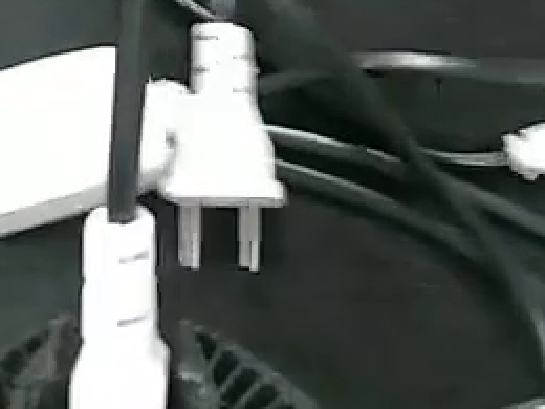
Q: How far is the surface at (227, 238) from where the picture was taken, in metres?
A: That's 0.210 metres.
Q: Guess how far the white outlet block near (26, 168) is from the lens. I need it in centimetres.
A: About 19.5 centimetres.
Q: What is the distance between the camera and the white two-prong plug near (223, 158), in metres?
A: The depth is 0.198 metres.
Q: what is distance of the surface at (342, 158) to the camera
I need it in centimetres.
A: 21.3 centimetres or so.
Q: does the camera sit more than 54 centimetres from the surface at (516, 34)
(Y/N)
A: N
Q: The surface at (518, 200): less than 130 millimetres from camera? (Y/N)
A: N
